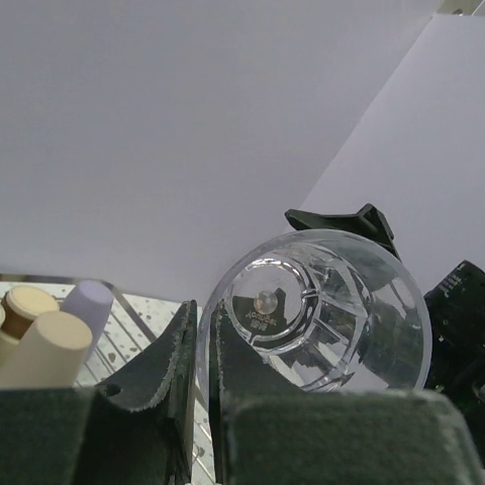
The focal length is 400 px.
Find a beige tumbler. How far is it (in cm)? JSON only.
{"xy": [46, 359], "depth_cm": 37.8}
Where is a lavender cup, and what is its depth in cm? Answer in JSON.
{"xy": [89, 300], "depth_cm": 53.0}
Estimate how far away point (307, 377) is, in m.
0.165
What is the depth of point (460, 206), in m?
0.772
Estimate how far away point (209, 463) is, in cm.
58.3
